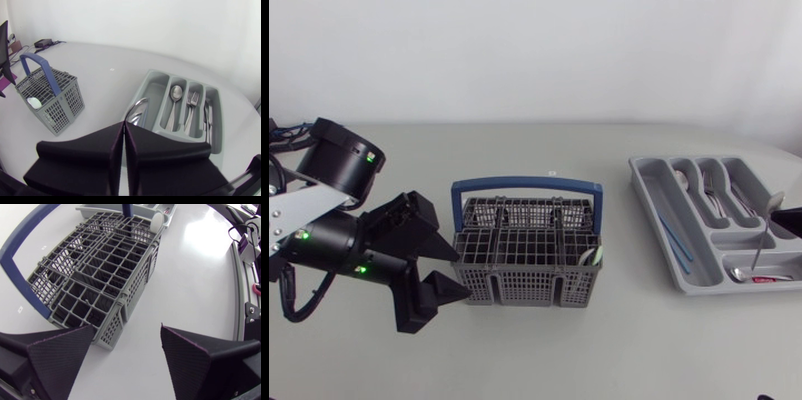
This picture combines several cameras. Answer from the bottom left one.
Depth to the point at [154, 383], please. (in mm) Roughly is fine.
199 millimetres
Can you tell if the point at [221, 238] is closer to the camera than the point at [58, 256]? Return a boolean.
False
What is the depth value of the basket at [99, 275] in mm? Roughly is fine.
160 millimetres
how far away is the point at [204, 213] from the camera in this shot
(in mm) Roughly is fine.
483 millimetres
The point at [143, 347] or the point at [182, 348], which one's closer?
The point at [182, 348]
